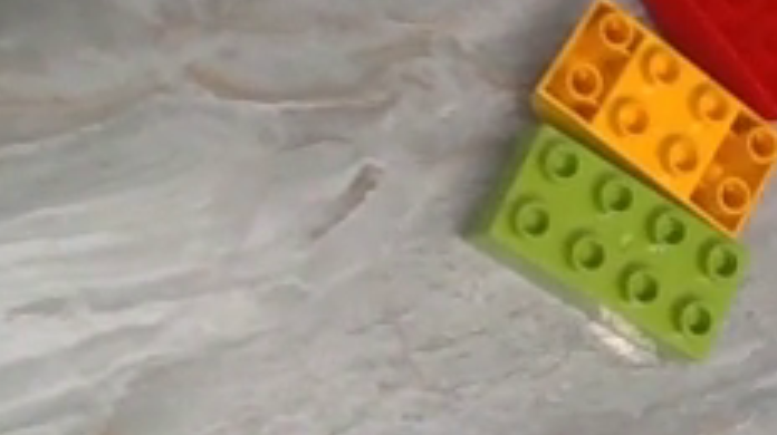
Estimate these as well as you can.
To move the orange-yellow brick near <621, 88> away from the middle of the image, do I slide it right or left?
Right

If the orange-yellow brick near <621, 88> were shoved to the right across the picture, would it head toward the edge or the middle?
The edge

